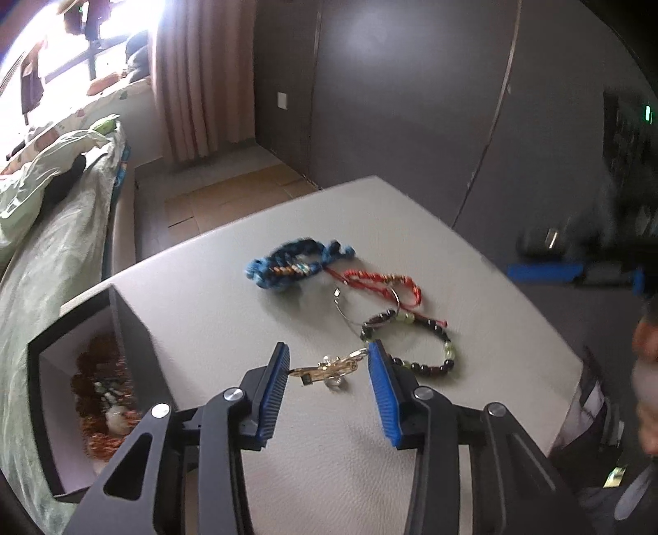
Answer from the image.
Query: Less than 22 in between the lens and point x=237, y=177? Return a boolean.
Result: false
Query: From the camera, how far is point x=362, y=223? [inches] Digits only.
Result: 10.4
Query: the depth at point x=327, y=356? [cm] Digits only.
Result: 17.1
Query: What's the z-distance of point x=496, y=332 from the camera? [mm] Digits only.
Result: 188
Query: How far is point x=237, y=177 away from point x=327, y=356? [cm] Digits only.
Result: 126.7
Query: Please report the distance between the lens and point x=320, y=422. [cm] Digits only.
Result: 14.1
